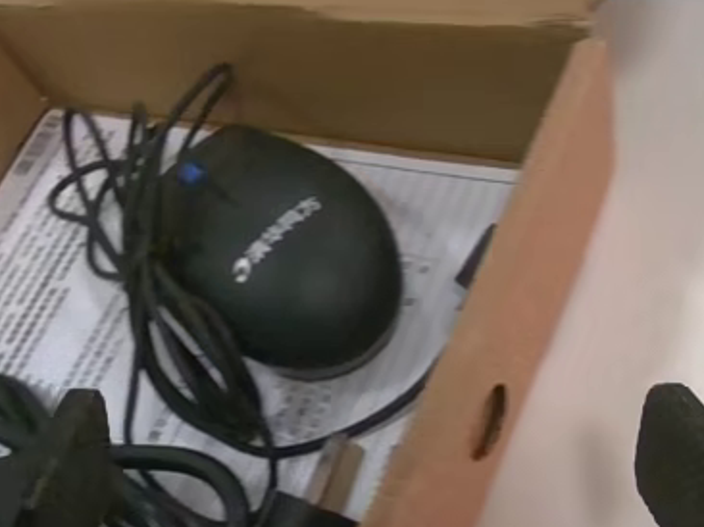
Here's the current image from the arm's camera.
- the black mouse near (285, 258) span across: 50 mm
